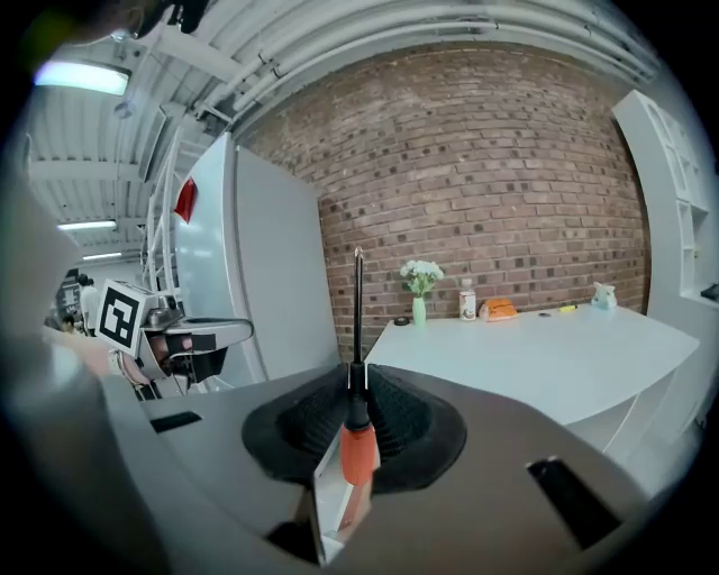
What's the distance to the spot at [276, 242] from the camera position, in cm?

Around 57.4 cm.

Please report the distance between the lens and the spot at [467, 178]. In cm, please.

Roughly 63.4 cm from the viewpoint.

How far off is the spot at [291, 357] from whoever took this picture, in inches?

About 23.2 in from the camera.

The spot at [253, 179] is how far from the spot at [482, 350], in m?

That's roughly 0.920 m.

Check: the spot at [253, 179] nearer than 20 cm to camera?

no

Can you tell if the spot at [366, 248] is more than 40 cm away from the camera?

yes

